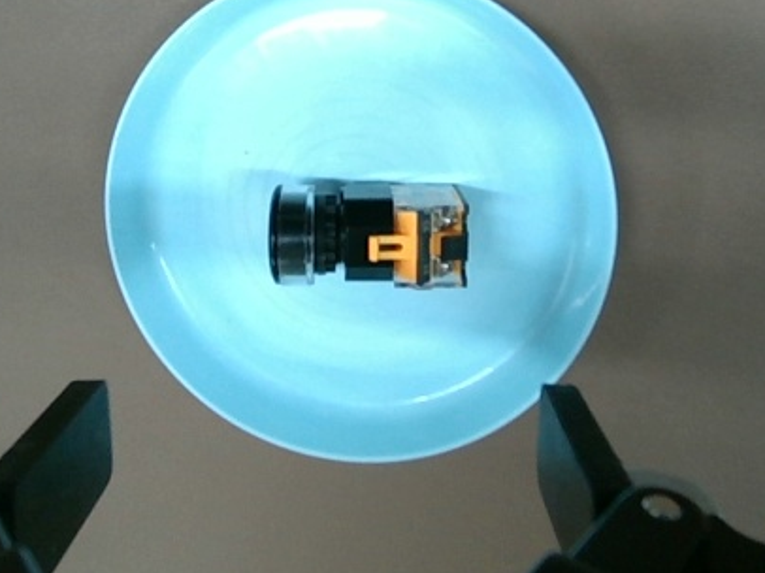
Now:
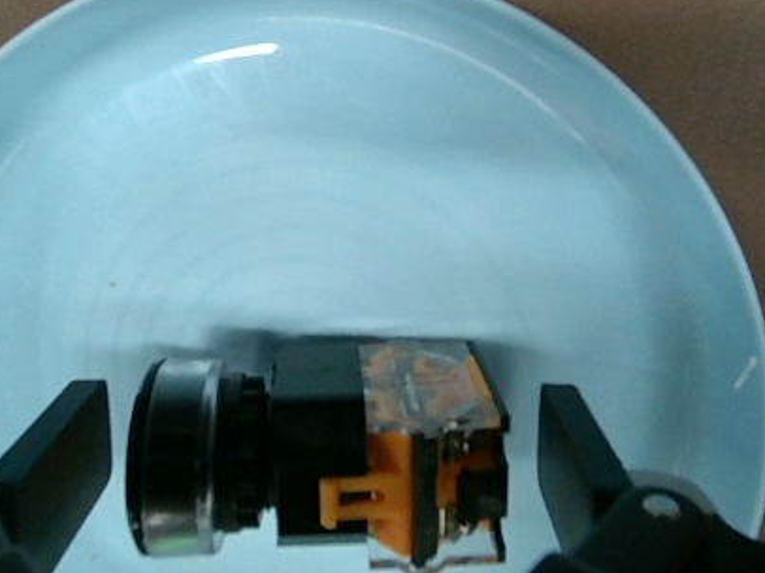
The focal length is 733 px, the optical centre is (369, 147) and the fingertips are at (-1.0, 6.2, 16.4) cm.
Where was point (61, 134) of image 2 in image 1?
[220, 63]
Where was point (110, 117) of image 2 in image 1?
[248, 53]
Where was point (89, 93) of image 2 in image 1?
[238, 40]
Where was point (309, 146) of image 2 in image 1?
[366, 70]
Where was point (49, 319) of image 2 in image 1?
[209, 172]
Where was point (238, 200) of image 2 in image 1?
[323, 101]
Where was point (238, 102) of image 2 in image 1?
[325, 46]
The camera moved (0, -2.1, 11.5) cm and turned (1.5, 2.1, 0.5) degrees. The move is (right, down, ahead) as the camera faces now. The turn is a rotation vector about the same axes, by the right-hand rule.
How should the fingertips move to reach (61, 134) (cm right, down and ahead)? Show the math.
Same point in image 1: (220, 63)
Lens distortion: small
Corrected for the turn = (220, 63) rotated by (-1.5, -2.1, -0.5) degrees = (192, 83)
Shift in x = 192 − 61 = 131 px
Pixels from centre = 192 − 369 = -177 px
Depth = (focal length × move right − pixels from centre × move ahead) ÷ shift = (733 × 0 − (-177) × 11.5) ÷ 131 = (0 − (-2035.5)) ÷ 131 = 2035.5 ÷ 131 = 15.5 cm
Right of the camera = (x − centre x) × depth ÷ focal length = (61 − 369) × 15.5 ÷ 733 = -6.5 cm
Down from the camera = (y − centre y) × depth ÷ focal length = (134 − 147) × 15.5 ÷ 733 = -0.3 cm
From the fingertips = (right, down, depth) − fingertips = (-6.5, -0.3, 15.5) − (-1.0, 6.2, 16.4) = (-5.5, -6.5, -0.9) cm
Between the fingers? no
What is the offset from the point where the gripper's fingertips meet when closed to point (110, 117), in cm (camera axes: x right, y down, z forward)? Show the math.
Same point in image 1: (248, 53)
Lens distortion: small
Corrected for the turn = (248, 53) rotated by (-1.5, -2.1, -0.5) degrees = (220, 73)
Shift in x = 220 − 110 = 110 px
Pixels from centre = 220 − 369 = -149 px
Depth = (focal length × move right − pixels from centre × move ahead) ÷ shift = (733 × 0 − (-149) × 11.5) ÷ 110 = (0 − (-1713.5)) ÷ 110 = 1713.5 ÷ 110 = 15.6 cm
Right of the camera = (x − centre x) × depth ÷ focal length = (110 − 369) × 15.6 ÷ 733 = -5.5 cm
Down from the camera = (y − centre y) × depth ÷ focal length = (117 − 147) × 15.6 ÷ 733 = -0.6 cm
From the fingertips = (right, down, depth) − fingertips = (-5.5, -0.6, 15.6) − (-1.0, 6.2, 16.4) = (-4.5, -6.8, -0.8) cm
Between the fingers? no
